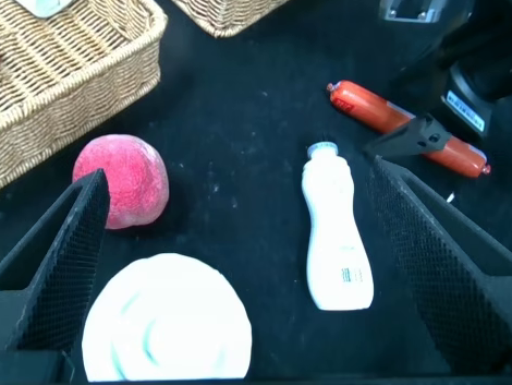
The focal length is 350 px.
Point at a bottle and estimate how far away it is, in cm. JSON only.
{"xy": [339, 271], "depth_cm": 25.5}
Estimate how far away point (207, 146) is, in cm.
31.5
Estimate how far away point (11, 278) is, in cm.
7.9
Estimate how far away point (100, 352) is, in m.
0.212
